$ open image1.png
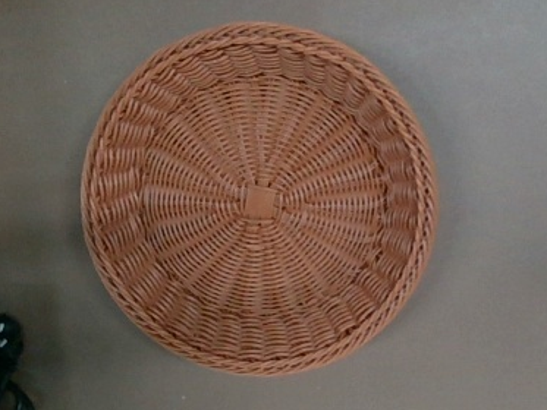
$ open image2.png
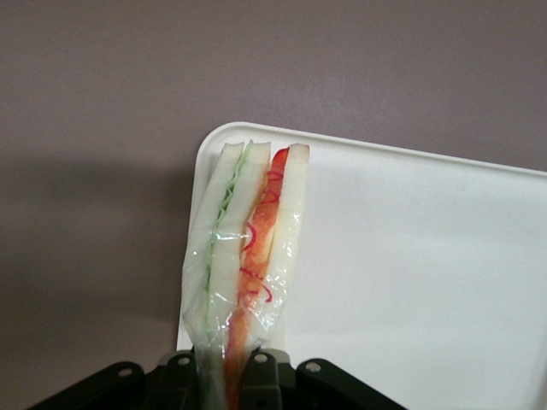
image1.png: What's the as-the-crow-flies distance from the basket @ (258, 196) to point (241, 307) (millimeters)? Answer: 104 millimeters
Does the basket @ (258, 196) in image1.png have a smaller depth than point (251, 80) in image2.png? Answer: no
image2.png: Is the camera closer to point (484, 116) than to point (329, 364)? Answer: no
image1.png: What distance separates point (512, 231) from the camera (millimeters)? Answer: 512 millimeters
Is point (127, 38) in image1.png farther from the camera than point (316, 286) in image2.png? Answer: yes
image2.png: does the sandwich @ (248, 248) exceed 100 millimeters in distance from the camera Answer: yes
